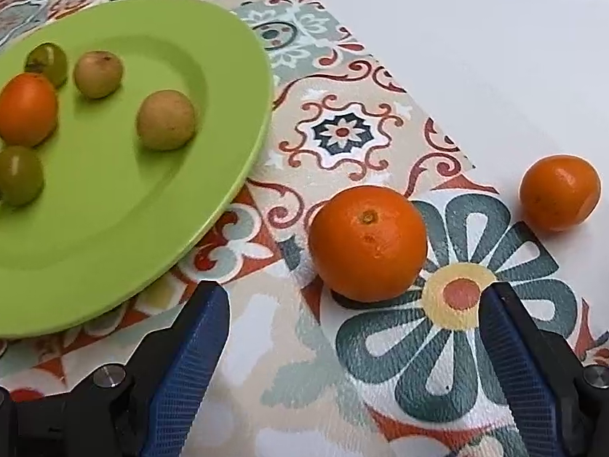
Query: Can you see whether the big orange at [369, 241] or the green plate is farther from the camera? Return JSON.
Result: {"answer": "green plate"}
Query: Is the big orange at [369, 241] small enough across to fit a 2 cm opening? Return JSON.
Result: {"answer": false}
